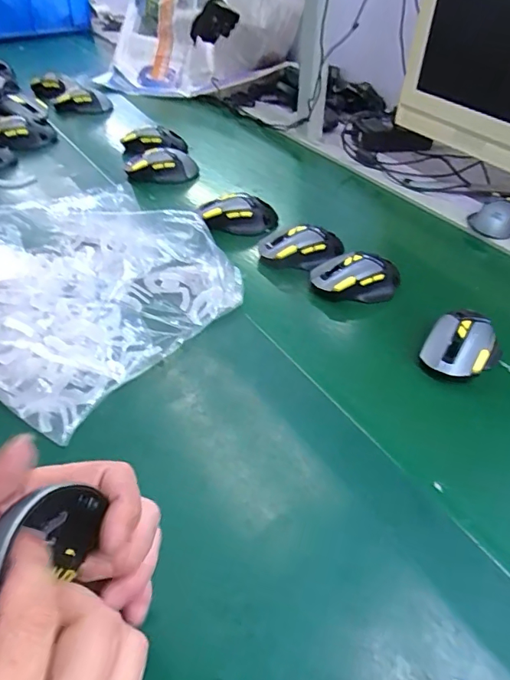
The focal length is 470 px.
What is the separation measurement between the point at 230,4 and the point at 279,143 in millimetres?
509

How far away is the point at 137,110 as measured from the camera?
3.563 ft

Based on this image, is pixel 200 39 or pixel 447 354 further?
pixel 200 39

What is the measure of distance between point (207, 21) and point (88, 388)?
45.01 inches

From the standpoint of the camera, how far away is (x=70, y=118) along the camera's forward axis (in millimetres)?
1020

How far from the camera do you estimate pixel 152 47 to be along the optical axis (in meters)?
1.244

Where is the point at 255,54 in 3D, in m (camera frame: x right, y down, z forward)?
(0.005, -0.705, 1.192)

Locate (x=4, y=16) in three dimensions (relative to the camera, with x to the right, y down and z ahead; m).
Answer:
(-0.737, -0.958, 1.494)

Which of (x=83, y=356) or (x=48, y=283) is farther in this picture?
(x=48, y=283)

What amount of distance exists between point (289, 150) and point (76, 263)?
561 millimetres

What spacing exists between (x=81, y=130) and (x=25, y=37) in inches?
31.29

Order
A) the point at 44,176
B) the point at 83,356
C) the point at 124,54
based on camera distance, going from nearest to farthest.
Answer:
the point at 83,356
the point at 44,176
the point at 124,54

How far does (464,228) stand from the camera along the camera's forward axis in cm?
70.7

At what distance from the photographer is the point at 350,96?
109.2 cm

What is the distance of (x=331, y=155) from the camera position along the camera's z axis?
0.927 meters

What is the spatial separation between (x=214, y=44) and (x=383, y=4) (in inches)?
17.77

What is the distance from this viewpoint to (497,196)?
731 millimetres

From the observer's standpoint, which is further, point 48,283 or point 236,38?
point 236,38

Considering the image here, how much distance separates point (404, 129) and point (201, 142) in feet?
1.301

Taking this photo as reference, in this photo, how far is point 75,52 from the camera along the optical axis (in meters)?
1.554

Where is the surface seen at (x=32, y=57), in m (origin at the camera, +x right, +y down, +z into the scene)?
(-0.643, -0.821, 1.454)

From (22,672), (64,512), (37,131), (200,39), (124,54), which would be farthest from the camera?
(124,54)

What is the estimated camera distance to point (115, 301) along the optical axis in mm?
519
